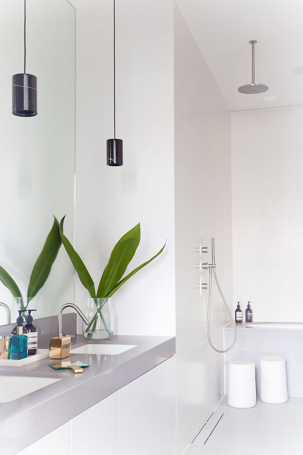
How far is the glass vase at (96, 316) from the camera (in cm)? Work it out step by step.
Edges: (98, 298), (98, 339)
True size ≈ 18.8 cm
Apparent size = 339 − 298 = 41 px
Focal length ≈ 460 px
Distance from the camera = focal length × true size ÷ apparent size = 460 × 18.8 ÷ 41 = 210.9 cm
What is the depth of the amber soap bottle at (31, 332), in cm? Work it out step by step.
Edges: (29, 309), (32, 355)
True size ≈ 16.8 cm
Apparent size = √((32 − 29)² + (355 − 309)²) = 46 px
Distance from the camera = focal length × true size ÷ apparent size = 460 × 16.8 ÷ 46 = 168.0 cm
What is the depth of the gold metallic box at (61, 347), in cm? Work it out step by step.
Edges: (60, 335), (60, 359)
True size ≈ 8.9 cm
Apparent size = 359 − 335 = 24 px
Distance from the camera = focal length × true size ÷ apparent size = 460 × 8.9 ÷ 24 = 170.6 cm
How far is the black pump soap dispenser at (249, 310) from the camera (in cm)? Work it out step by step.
Edges: (249, 301), (248, 322)
True size ≈ 18.4 cm
Apparent size = √((249 − 248)² + (322 − 301)²) = 21 px
Distance from the camera = focal length × true size ÷ apparent size = 460 × 18.4 ÷ 21 = 403.0 cm
